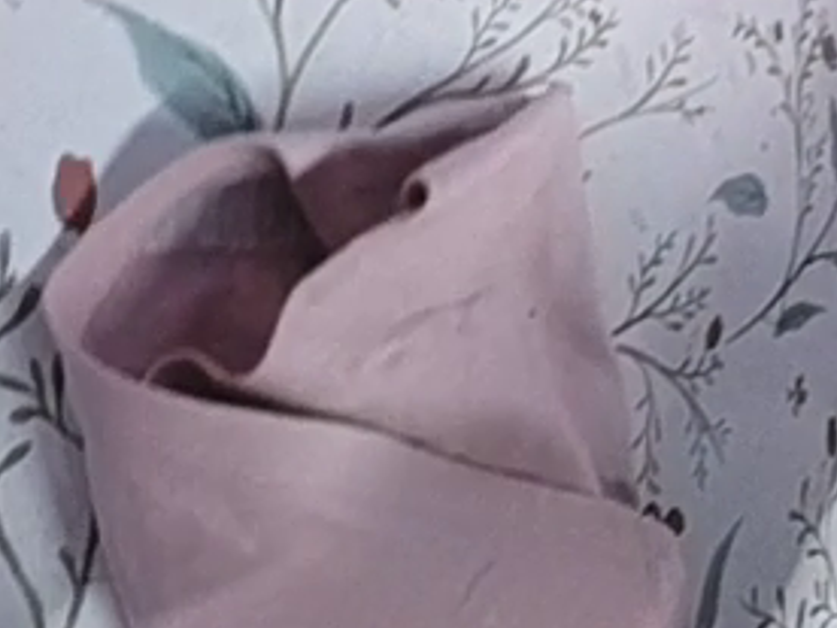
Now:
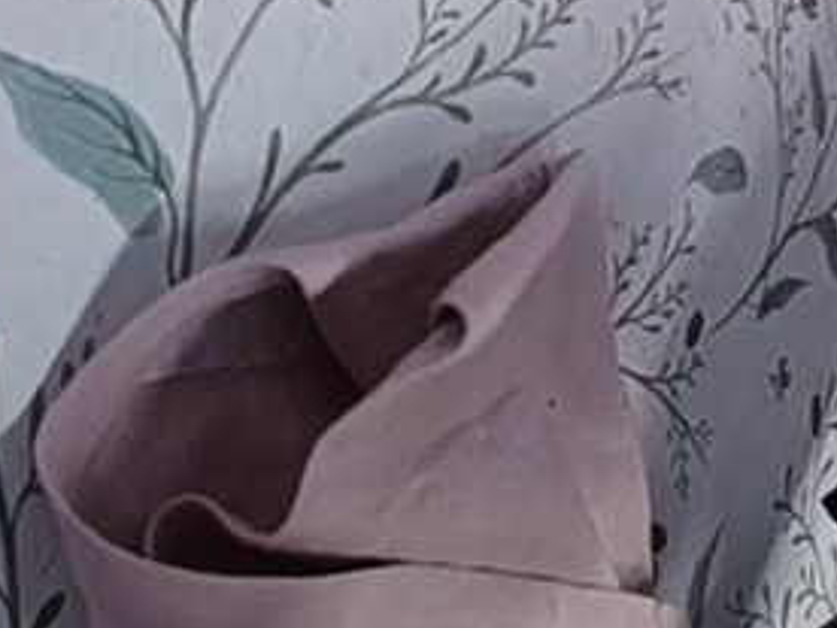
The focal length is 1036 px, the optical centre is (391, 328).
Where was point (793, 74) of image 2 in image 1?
[813, 117]
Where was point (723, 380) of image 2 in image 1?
[740, 385]
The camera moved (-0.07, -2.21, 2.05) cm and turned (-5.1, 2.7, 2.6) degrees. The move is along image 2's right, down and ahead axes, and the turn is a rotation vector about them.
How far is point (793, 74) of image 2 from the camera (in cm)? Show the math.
Match in image 1: (813, 117)
Lens distortion: too large to triangulate
Depth by eye ≈ 23.8 cm
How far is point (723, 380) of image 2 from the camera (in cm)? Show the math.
Match in image 1: (740, 385)
Lens distortion: too large to triangulate
Depth by eye ≈ 21.2 cm
